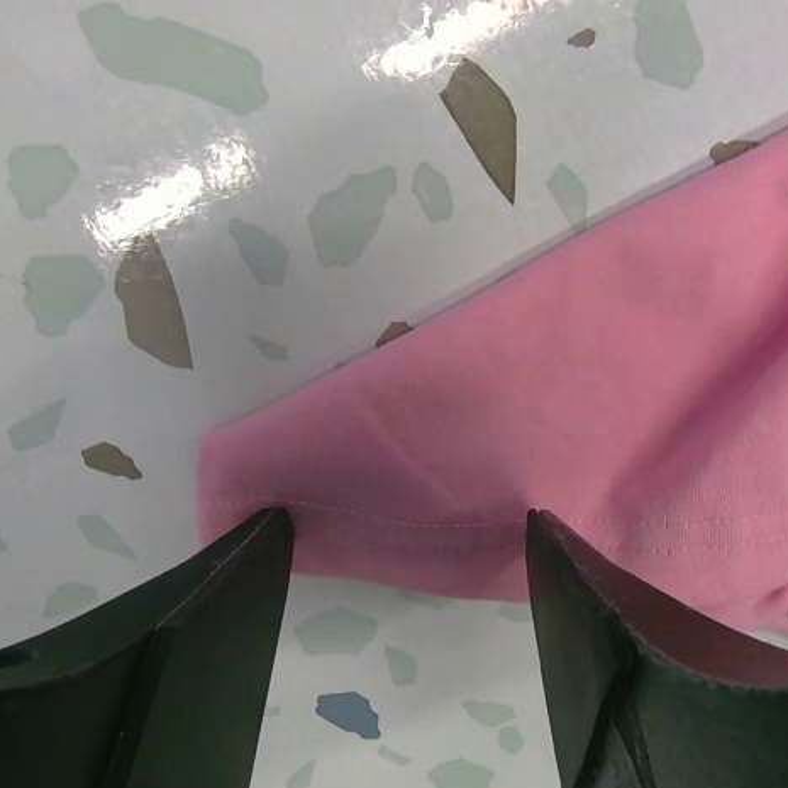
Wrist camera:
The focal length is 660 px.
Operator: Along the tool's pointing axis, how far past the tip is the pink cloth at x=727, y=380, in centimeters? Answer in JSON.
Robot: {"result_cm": 2.4}
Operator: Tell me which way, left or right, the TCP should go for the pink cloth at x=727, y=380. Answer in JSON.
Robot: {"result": "right"}
